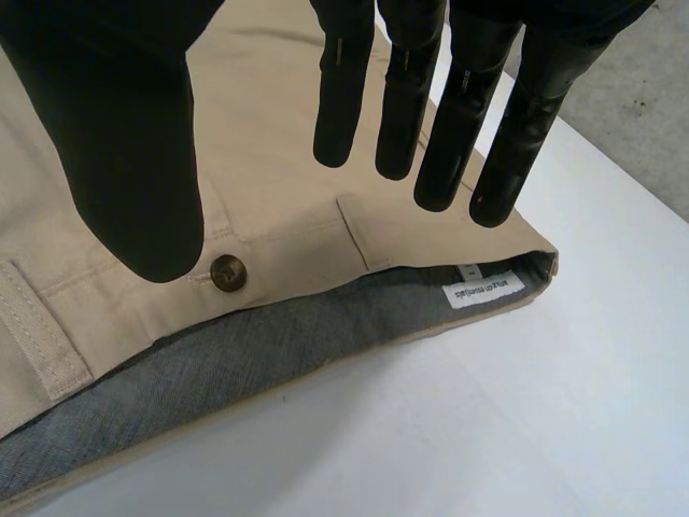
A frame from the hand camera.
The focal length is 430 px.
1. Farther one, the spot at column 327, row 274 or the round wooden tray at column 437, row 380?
This image doesn't seem to have a round wooden tray in it.
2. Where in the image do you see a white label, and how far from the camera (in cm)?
column 487, row 289, 28.1 centimetres
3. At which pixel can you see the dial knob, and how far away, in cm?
I'd need a view that shows the dial knob, and this one doesn't.
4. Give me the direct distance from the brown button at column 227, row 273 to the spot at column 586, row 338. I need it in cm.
About 26.2 centimetres.
